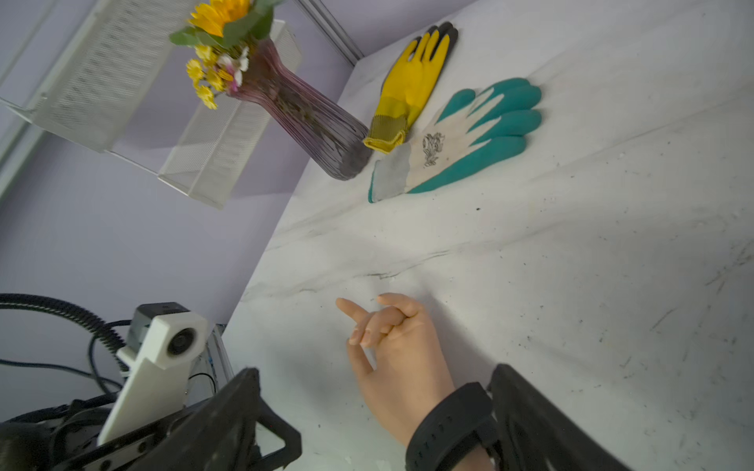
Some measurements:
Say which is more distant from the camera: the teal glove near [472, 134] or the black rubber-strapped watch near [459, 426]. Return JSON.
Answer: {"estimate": "teal glove"}
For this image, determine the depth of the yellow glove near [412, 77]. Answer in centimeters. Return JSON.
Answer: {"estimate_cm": 42.7}
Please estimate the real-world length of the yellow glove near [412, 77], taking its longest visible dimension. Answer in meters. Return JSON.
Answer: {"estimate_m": 0.208}
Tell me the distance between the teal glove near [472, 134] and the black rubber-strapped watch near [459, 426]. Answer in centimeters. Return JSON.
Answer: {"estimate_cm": 25.2}
